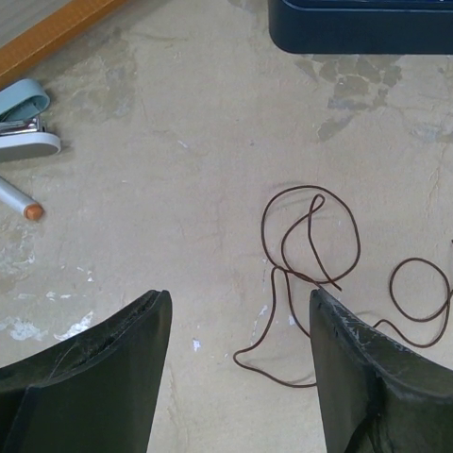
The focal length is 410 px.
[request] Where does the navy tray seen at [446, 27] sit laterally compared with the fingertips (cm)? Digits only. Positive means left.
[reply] -14.8
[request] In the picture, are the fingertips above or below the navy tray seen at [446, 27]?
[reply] below
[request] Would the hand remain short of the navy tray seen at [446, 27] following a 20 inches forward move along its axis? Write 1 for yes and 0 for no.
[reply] 0
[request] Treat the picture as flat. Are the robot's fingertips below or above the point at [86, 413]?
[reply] above
